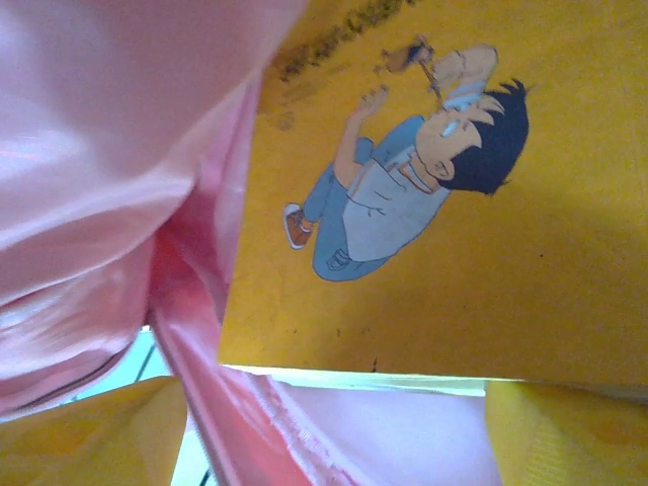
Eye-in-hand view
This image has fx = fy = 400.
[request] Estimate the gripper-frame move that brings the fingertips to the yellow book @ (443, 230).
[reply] Right by 0.026m, then up by 0.034m, then forward by 0.019m
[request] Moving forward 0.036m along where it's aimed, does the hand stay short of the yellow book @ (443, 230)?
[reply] No
